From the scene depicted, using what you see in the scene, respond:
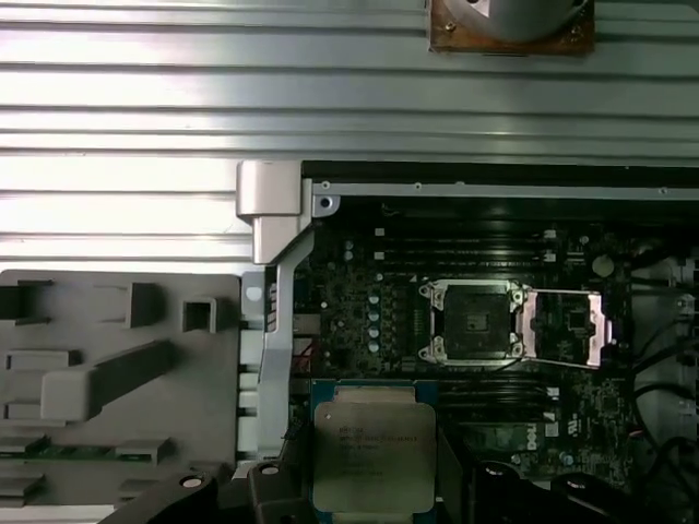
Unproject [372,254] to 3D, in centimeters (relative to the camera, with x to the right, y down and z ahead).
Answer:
(2.2, -1.1, 37.8)

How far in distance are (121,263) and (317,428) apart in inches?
12.69

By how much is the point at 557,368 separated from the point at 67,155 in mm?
491

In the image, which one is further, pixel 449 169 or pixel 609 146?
pixel 609 146

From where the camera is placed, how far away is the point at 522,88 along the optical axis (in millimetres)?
416

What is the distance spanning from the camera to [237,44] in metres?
0.410

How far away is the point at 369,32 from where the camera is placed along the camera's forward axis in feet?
1.355

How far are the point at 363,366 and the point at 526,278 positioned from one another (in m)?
0.166

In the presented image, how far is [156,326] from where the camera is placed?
0.391 meters

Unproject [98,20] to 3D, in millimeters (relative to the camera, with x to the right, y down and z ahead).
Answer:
(-237, -236, 406)

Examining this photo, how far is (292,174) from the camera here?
9.16 inches

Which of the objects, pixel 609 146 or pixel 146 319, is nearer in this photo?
pixel 146 319

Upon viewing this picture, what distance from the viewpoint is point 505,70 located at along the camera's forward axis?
416 millimetres

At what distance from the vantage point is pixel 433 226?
1.263ft

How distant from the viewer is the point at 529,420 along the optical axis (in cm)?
37.3

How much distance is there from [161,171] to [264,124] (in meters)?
0.106

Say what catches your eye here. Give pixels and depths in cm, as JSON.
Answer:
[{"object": "grey moulded fixture block", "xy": [109, 371], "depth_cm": 28.4}, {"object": "motherboard socket", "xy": [472, 320], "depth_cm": 38.3}, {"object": "cpu", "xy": [374, 451], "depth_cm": 15.1}]

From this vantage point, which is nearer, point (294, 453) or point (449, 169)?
point (294, 453)
